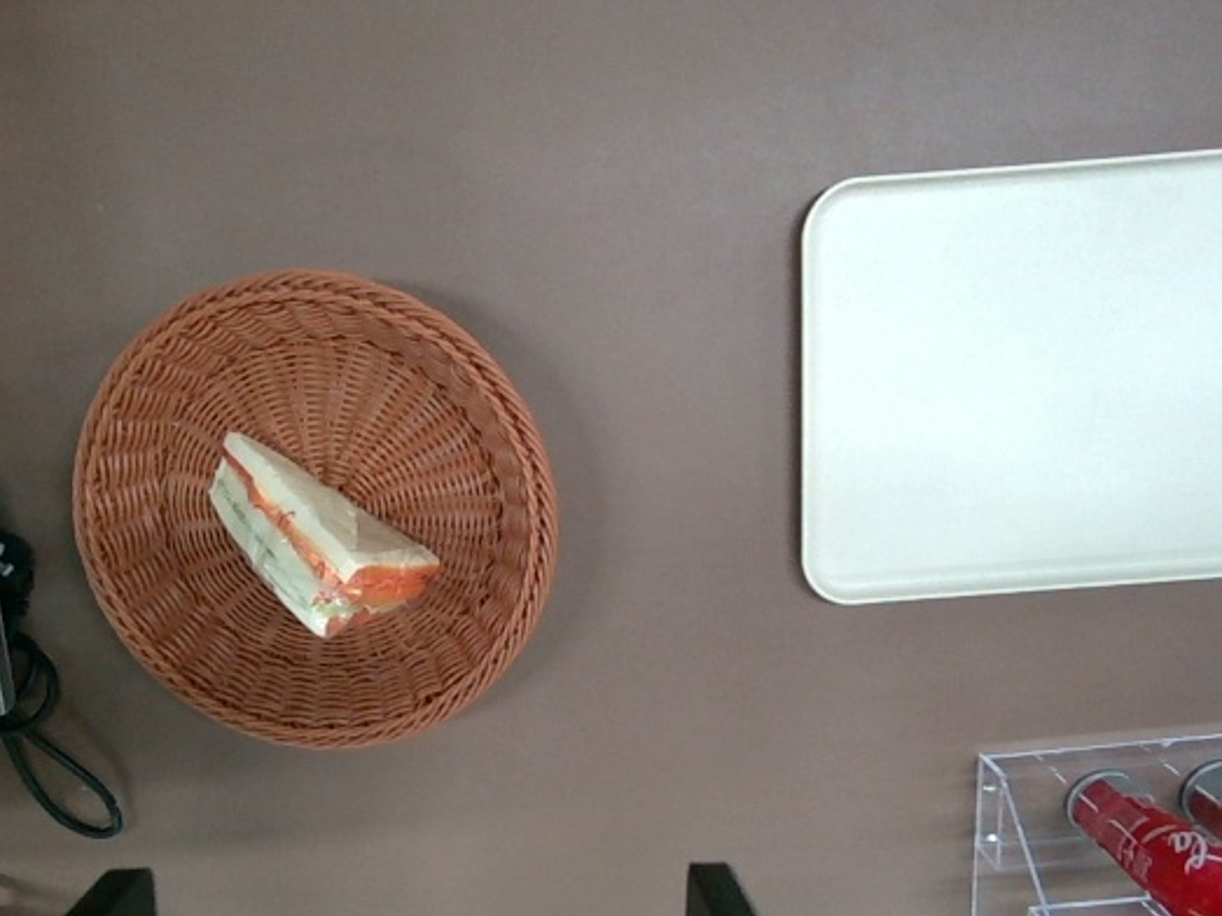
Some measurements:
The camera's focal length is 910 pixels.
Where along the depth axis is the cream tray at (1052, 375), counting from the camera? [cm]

roughly 57.1cm

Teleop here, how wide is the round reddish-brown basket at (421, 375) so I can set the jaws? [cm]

roughly 29.2cm

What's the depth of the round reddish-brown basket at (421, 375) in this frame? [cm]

roughly 56.3cm

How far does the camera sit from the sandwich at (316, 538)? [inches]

roughly 19.5in

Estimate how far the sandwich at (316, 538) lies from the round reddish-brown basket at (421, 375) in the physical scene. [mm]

roughly 134mm

